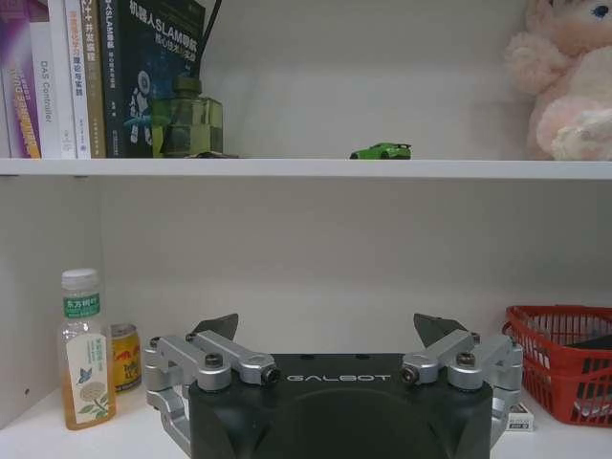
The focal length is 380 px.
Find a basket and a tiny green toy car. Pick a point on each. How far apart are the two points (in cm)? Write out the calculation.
Basket: at (568, 380), depth: about 48.9 cm
Tiny green toy car: at (381, 150), depth: about 46.0 cm
Difference in the image plane: about 38.8 cm
Depth difference = 48.9 - 46.0 = 2.9 cm
Distance = sqrt(difference in the image plane^2 + depth difference^2) = sqrt(38.8^2 + 2.9^2) = 38.9 cm
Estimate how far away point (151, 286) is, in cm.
69.6
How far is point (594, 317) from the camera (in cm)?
63.5
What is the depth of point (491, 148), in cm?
61.7
